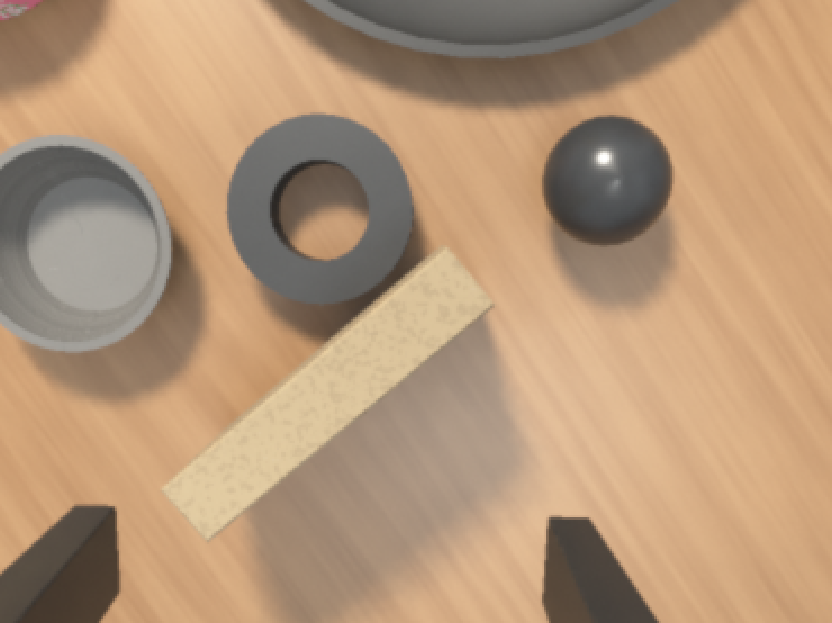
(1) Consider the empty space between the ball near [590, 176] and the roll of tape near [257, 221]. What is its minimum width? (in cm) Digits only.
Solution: 4.1
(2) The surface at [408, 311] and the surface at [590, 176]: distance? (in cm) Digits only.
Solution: 7.4
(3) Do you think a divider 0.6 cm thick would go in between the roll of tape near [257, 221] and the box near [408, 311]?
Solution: No
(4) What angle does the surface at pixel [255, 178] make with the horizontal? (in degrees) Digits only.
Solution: 0
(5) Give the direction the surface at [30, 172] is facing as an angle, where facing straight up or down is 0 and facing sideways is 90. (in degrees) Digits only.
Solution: 70
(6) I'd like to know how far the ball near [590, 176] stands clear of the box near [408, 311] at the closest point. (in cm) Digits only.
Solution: 3.2
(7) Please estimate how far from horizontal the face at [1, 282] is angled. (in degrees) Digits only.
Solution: 72
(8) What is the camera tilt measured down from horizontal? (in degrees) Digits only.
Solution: 85
